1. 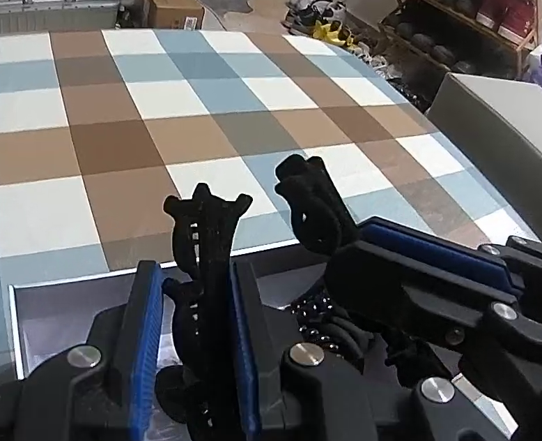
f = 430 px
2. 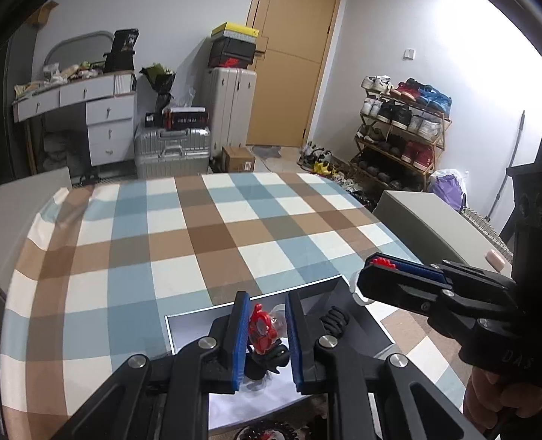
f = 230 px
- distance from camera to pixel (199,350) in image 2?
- 69 millimetres
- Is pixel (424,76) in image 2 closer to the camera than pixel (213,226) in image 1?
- nope
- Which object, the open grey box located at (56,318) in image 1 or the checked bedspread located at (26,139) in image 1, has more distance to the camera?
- the checked bedspread
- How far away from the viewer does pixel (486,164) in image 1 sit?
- 501 millimetres
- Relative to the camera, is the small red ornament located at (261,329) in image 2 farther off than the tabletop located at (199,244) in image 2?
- nope
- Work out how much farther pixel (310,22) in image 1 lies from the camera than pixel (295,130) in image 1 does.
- 1355 millimetres
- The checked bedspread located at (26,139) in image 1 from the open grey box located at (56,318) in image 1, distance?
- 187 millimetres
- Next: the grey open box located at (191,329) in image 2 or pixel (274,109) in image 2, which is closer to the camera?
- the grey open box located at (191,329) in image 2
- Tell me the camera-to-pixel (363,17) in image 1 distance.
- 2052 millimetres
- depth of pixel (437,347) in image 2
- 231 millimetres
